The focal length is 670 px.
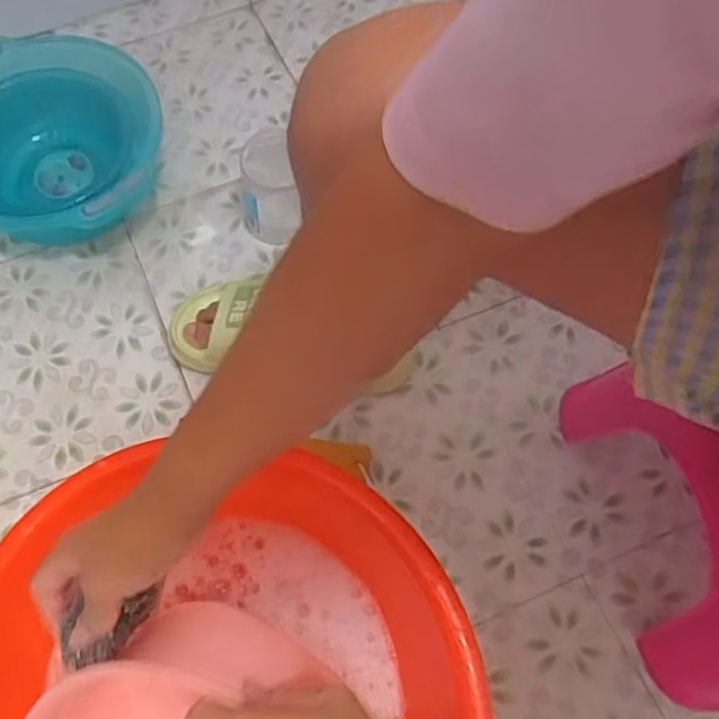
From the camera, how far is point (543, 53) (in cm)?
22.5

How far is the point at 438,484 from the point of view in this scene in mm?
754

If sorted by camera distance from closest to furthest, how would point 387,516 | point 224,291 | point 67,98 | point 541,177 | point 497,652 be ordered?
point 541,177, point 387,516, point 497,652, point 224,291, point 67,98

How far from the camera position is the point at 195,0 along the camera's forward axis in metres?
1.04

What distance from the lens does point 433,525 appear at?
28.97 inches

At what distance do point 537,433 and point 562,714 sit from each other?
275 millimetres

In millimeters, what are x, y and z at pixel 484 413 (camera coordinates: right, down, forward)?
(137, 60, 791)

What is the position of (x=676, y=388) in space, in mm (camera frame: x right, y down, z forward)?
(195, 17, 455)

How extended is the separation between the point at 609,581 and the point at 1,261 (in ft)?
2.63

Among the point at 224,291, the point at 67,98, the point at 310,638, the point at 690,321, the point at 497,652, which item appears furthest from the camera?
the point at 67,98

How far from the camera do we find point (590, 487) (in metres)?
0.77

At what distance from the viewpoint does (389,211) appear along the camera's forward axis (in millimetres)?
300

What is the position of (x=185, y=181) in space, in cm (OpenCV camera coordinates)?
(-24.3, -24.8, 90.2)

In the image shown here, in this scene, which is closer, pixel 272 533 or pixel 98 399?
pixel 272 533

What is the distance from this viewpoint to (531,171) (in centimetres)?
25.4

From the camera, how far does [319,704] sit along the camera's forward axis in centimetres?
35.2

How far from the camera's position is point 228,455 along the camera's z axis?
0.33m

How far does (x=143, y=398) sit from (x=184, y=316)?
10.7 cm

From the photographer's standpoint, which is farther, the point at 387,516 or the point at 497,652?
the point at 497,652

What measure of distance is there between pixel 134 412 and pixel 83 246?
0.834 ft

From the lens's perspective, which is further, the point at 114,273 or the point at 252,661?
the point at 114,273

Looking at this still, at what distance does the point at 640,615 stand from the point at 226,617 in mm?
473

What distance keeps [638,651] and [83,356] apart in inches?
26.27
